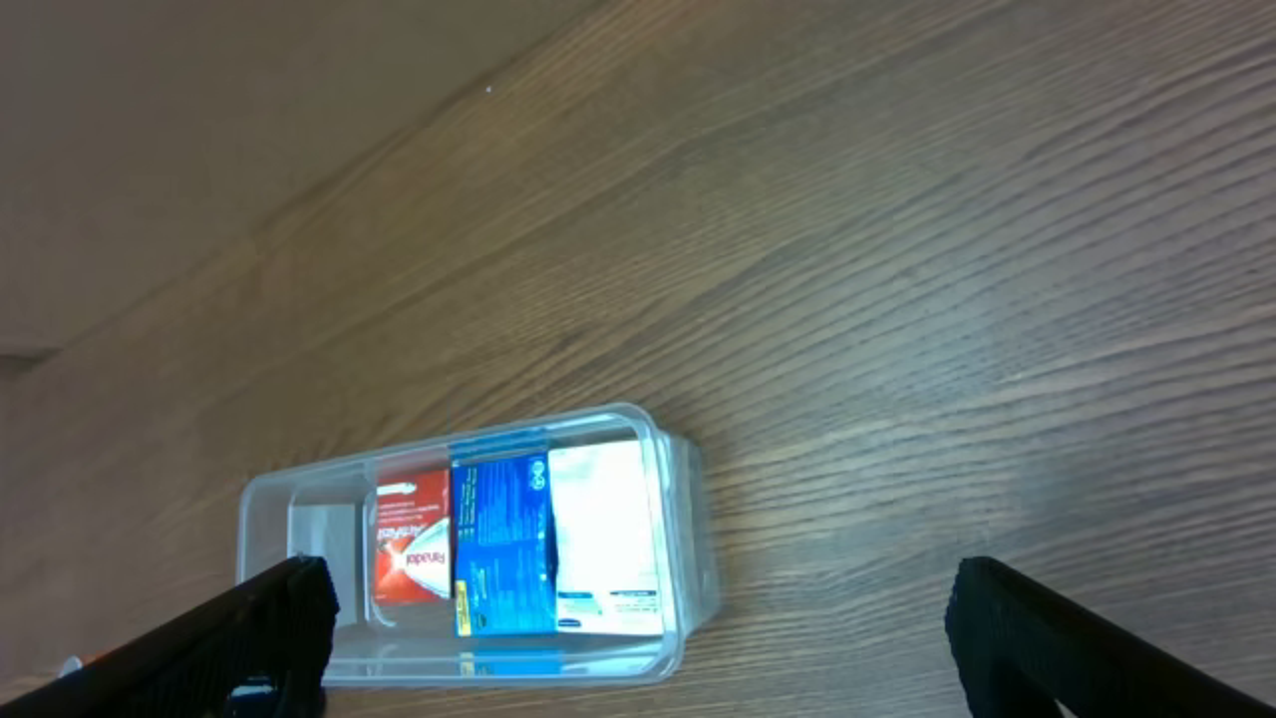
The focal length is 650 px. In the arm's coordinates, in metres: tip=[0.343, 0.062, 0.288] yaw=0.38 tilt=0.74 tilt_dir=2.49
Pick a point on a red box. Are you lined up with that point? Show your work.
Red box: pixel (413, 497)
Where the gripper would land if lowered vertically: (863, 509)
Error right in the image: about -0.304 m
Error up in the image: about 0.003 m
Image right, in the arm's axes = (cos(yaw), sin(yaw)) = (cos(0.38), sin(0.38)) = (0.929, 0.371)
Image up, in the arm's axes = (-sin(yaw), cos(yaw)) = (-0.371, 0.929)
Move = error right * image right + error up * image up = -0.304 * (0.929, 0.371) + 0.003 * (-0.371, 0.929) = (-0.284, -0.110) m
New position = tip + move = (0.343, 0.062) + (-0.284, -0.110) = (0.059, -0.048) m
Distance to move = sqrt((-0.284)^2 + (-0.110)^2) = 0.305 m
Lined up (within 0.02 m)? 0.305 >= 0.02, so no
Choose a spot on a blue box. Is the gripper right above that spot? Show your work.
Blue box: pixel (503, 515)
Where the gripper would land if lowered vertically: (863, 509)
Error right in the image: about -0.221 m
Error up in the image: about -0.008 m
Image right, in the arm's axes = (cos(yaw), sin(yaw)) = (cos(0.38), sin(0.38)) = (0.929, 0.371)
Image up, in the arm's axes = (-sin(yaw), cos(yaw)) = (-0.371, 0.929)
Move = error right * image right + error up * image up = -0.221 * (0.929, 0.371) + (-0.008) * (-0.371, 0.929) = (-0.202, -0.089) m
New position = tip + move = (0.343, 0.062) + (-0.202, -0.089) = (0.141, -0.027) m
Distance to move = sqrt((-0.202)^2 + (-0.089)^2) = 0.221 m
Lined up (within 0.02 m)? 0.221 >= 0.02, so no
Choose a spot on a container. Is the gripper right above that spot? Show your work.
Container: pixel (308, 505)
Where the gripper would land if lowered vertically: (863, 509)
Error right in the image: about -0.373 m
Error up in the image: about -0.004 m
Image right, in the arm's axes = (cos(yaw), sin(yaw)) = (cos(0.38), sin(0.38)) = (0.929, 0.371)
Image up, in the arm's axes = (-sin(yaw), cos(yaw)) = (-0.371, 0.929)
Move = error right * image right + error up * image up = -0.373 * (0.929, 0.371) + (-0.004) * (-0.371, 0.929) = (-0.345, -0.142) m
New position = tip + move = (0.343, 0.062) + (-0.345, -0.142) = (-0.002, -0.080) m
Distance to move = sqrt((-0.345)^2 + (-0.142)^2) = 0.373 m
Lined up (within 0.02 m)? 0.373 >= 0.02, so no
